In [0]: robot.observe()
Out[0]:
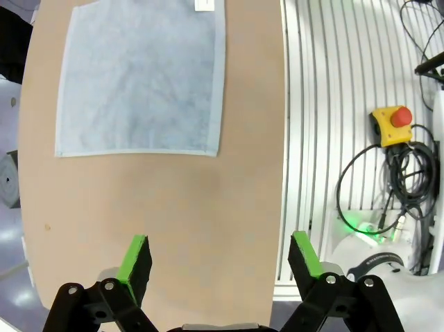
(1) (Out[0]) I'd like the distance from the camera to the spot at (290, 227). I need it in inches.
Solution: 21.0 in
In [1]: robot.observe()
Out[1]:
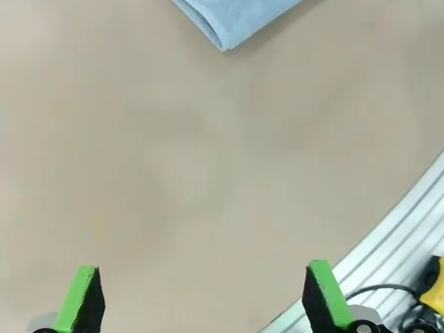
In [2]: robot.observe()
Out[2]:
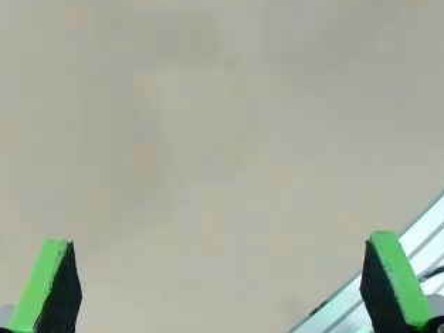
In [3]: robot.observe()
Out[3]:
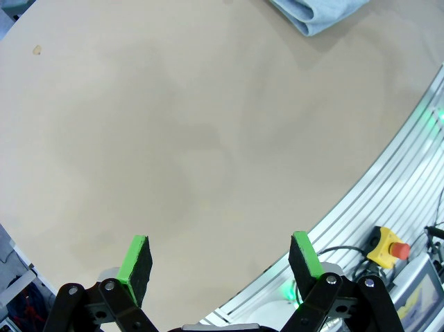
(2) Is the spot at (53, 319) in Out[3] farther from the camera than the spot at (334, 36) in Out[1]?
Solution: no
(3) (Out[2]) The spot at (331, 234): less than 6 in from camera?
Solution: no
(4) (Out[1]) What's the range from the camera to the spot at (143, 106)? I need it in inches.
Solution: 12.5 in
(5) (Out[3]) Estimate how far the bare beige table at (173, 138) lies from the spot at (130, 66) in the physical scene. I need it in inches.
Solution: 4.6 in
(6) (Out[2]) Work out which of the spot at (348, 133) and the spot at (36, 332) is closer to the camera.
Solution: the spot at (36, 332)
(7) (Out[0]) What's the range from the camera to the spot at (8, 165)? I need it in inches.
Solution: 39.7 in
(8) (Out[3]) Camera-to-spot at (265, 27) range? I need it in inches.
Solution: 12.5 in
